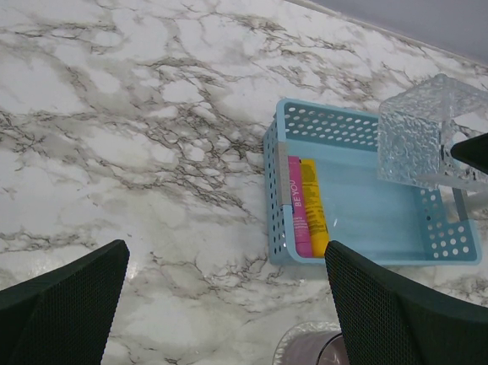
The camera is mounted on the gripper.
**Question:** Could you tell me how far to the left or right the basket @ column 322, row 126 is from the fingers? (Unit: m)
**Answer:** Right: 0.125 m.

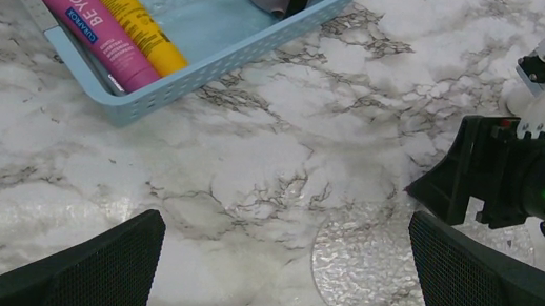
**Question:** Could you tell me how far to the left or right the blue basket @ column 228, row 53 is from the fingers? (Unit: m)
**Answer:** Left: 0.050 m.

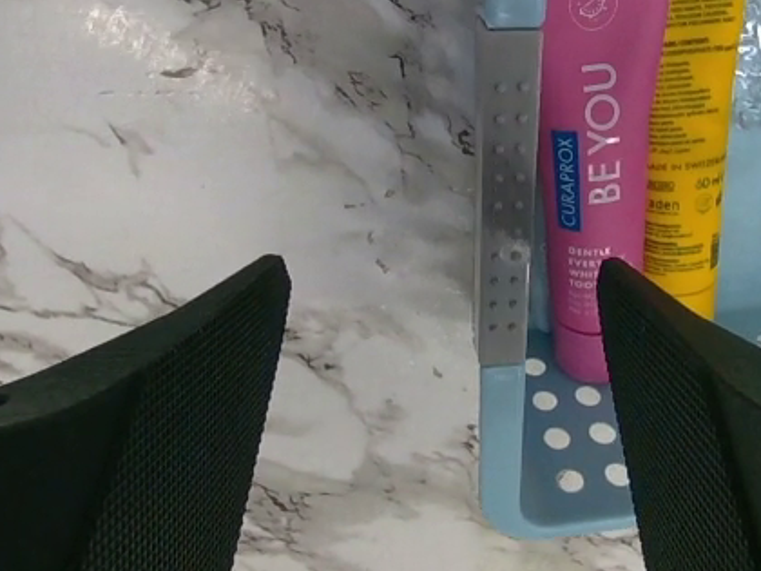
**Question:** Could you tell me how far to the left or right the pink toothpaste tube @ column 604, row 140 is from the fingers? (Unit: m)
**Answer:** Right: 0.043 m.

